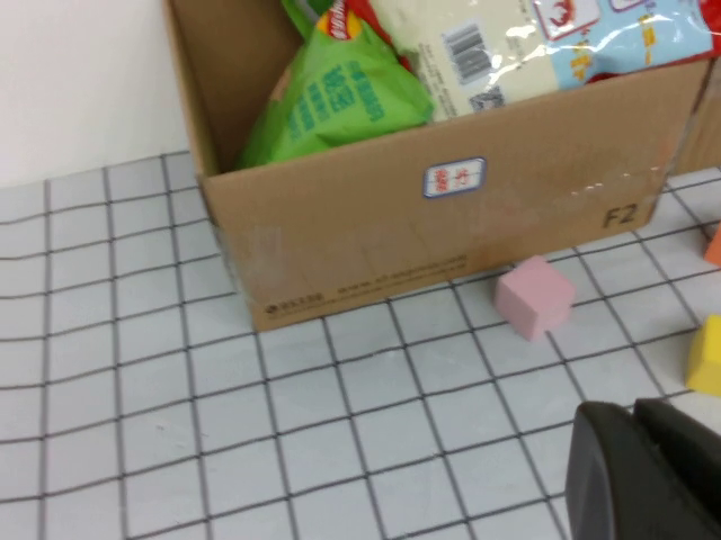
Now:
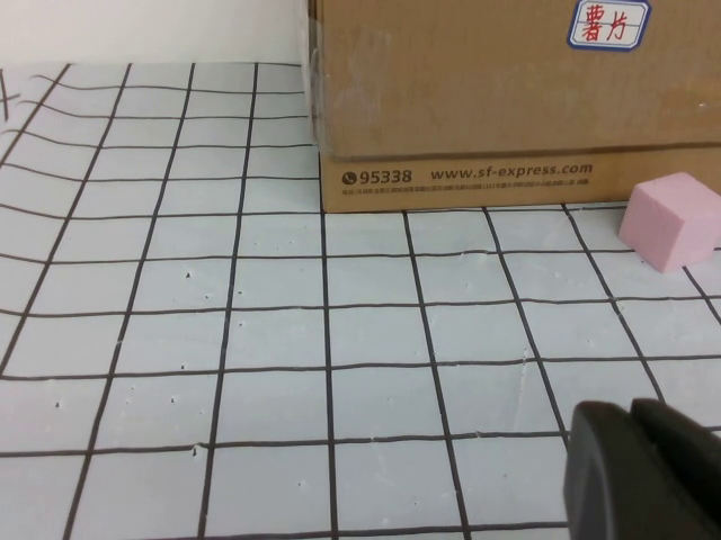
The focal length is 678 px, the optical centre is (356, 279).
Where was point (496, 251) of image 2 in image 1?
[401, 345]
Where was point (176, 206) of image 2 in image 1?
[131, 350]
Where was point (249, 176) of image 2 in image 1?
[185, 300]
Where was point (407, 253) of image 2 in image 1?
[331, 363]
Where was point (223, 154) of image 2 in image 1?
[157, 278]
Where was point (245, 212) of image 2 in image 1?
[190, 345]
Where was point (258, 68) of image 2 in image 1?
[165, 161]
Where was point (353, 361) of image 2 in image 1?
[306, 486]
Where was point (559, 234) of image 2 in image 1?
[449, 315]
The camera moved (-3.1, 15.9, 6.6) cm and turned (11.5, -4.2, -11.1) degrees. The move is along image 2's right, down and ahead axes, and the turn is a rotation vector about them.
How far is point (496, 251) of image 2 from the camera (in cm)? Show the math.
Match in image 1: (401, 345)
Lens distortion: small
Corrected for the turn = (401, 345) rotated by (-11.5, 4.2, 11.1) degrees = (426, 500)
Shift in y = 500 − 251 = 249 px
Pixels from centre = 500 − 279 = 221 px
Depth = (focal length × move down − pixels from centre × move ahead) ÷ shift = (678 × 15.9 − 221 × 6.6) ÷ 249 = (10780.2 − 1458.6) ÷ 249 = 9321.6 ÷ 249 = 37.4 cm
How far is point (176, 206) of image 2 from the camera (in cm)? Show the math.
Match in image 1: (131, 350)
Lens distortion: small
Corrected for the turn = (131, 350) rotated by (-11.5, 4.2, 11.1) degrees = (155, 447)
Shift in y = 447 − 206 = 241 px
Pixels from centre = 447 − 279 = 168 px
Depth = (focal length × move down − pixels from centre × move ahead) ÷ shift = (678 × 15.9 − 168 × 6.6) ÷ 241 = (10780.2 − 1108.8) ÷ 241 = 9671.4 ÷ 241 = 40.1 cm
